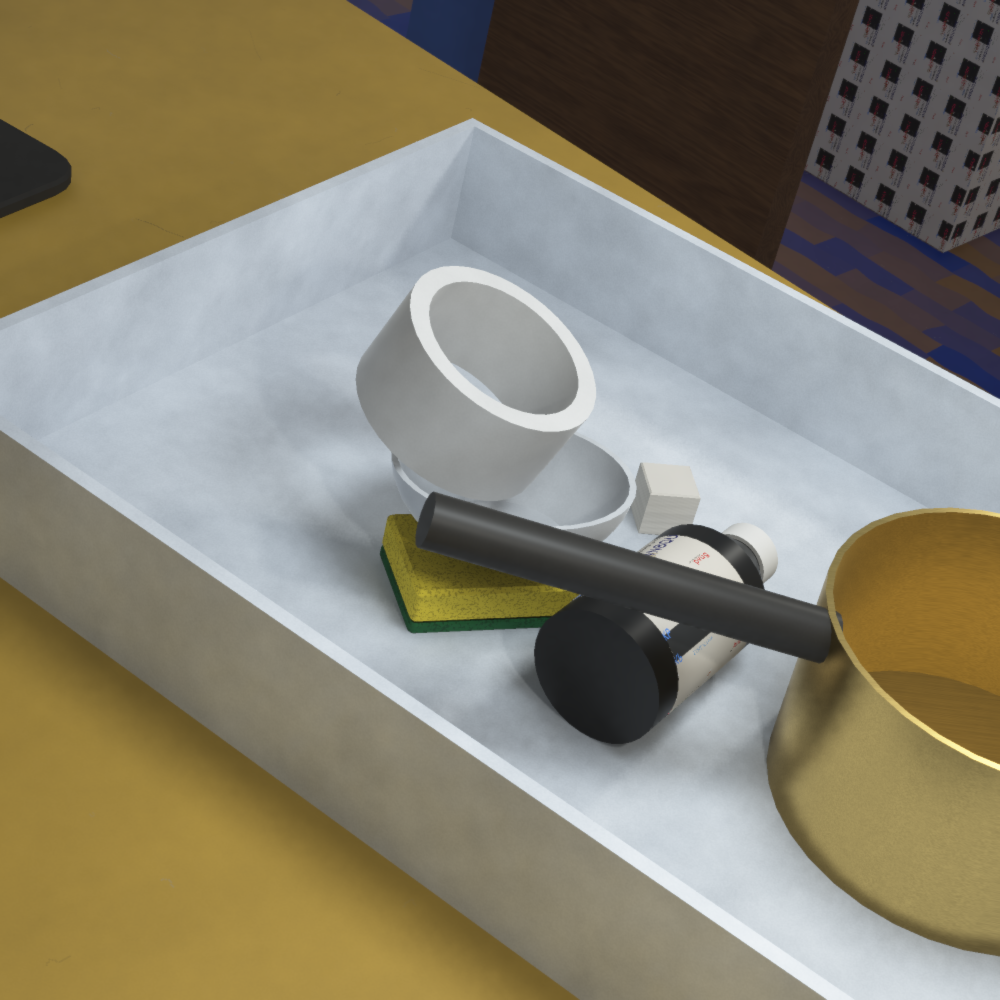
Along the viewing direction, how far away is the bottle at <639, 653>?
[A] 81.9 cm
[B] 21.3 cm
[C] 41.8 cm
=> A
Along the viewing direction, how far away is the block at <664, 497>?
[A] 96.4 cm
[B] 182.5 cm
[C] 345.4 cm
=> A
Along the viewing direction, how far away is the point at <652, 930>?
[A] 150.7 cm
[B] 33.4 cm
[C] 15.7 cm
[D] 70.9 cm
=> D
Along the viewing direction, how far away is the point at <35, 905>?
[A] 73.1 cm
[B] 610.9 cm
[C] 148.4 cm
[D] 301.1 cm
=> A
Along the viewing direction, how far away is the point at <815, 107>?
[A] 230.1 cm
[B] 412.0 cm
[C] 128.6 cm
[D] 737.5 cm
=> A
